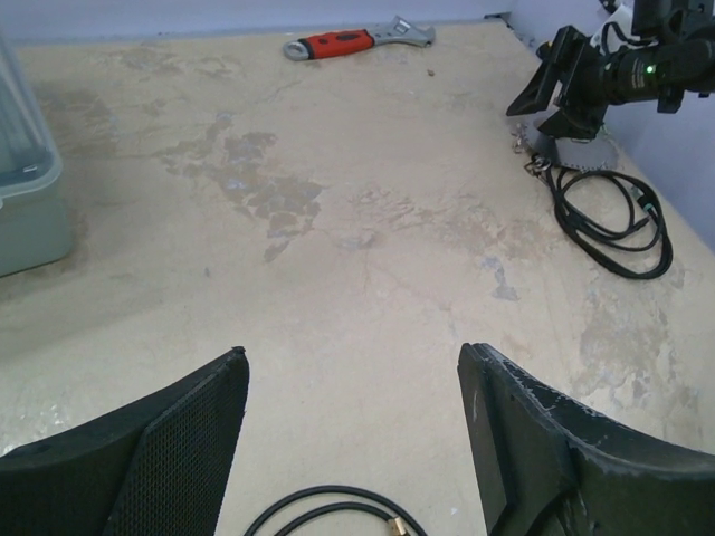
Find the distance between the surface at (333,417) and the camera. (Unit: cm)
The surface at (333,417) lies at roughly 39.6 cm from the camera.
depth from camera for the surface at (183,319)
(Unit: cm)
The surface at (183,319) lies at roughly 41.2 cm from the camera.
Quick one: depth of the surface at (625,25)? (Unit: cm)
Relative to the camera, the surface at (625,25) sits at a depth of 52.0 cm.
